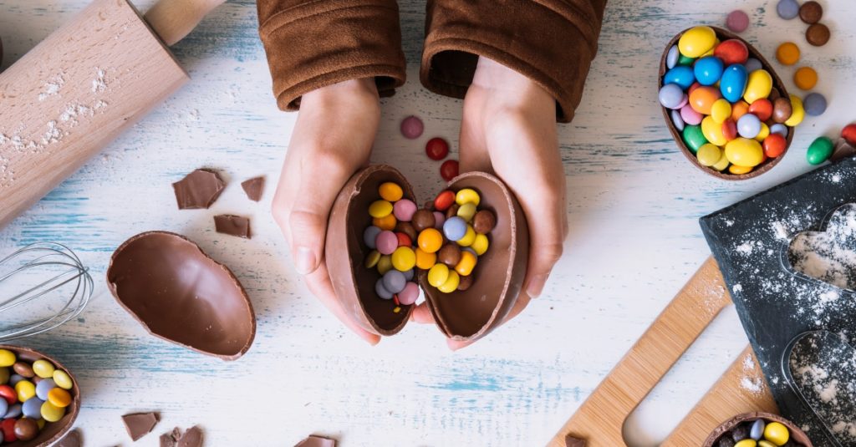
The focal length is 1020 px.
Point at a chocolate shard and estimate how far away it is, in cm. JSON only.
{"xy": [198, 190], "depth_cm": 68.1}
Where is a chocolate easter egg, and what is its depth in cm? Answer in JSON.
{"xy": [182, 295], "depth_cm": 67.2}
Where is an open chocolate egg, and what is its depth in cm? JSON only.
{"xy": [443, 306], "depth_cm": 61.3}
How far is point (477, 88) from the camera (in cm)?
65.2
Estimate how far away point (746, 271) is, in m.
0.671
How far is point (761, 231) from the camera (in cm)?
67.1
